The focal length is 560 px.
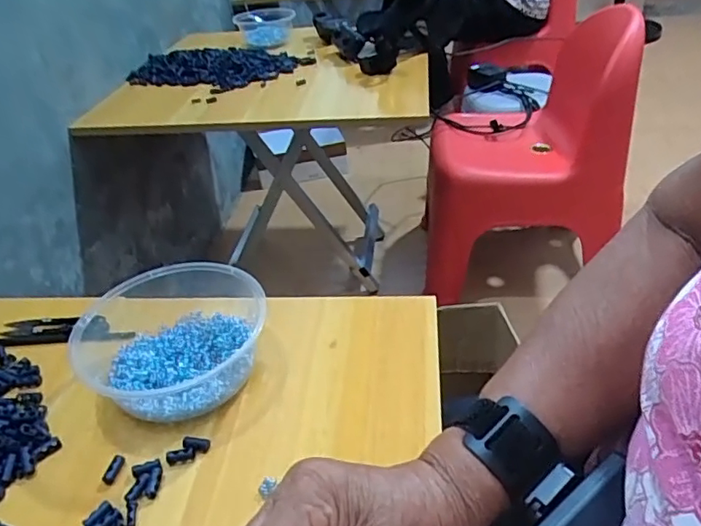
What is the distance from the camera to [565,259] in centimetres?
145.0

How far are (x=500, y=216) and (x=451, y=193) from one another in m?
0.11

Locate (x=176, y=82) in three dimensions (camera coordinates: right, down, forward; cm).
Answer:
(-32.8, -34.0, 106.5)

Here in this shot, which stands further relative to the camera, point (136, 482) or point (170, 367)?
point (170, 367)

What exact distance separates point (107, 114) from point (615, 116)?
2.914 ft

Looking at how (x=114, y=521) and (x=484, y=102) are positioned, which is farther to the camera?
(x=484, y=102)

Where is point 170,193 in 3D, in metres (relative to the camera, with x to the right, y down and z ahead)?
(-0.425, -0.165, 1.336)

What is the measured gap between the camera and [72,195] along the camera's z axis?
0.93 m

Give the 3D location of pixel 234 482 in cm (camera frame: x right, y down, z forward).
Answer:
(-7.7, 14.5, 37.4)

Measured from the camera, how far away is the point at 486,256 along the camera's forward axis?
1.39 m

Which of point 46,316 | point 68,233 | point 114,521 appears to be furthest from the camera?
point 68,233

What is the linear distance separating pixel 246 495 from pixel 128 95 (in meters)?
0.84

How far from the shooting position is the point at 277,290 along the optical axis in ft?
4.67

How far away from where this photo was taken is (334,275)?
1.39m

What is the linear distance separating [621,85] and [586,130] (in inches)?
3.72

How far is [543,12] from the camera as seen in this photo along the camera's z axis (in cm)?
183.2

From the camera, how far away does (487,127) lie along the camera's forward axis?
126.0 cm

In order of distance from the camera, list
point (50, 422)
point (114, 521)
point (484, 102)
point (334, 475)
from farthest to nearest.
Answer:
point (484, 102)
point (50, 422)
point (114, 521)
point (334, 475)

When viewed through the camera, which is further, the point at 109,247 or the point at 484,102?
the point at 484,102

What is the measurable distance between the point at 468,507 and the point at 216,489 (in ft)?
0.59

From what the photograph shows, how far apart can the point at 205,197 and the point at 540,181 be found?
2.863 ft

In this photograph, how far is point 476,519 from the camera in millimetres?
269

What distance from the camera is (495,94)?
1.46 metres
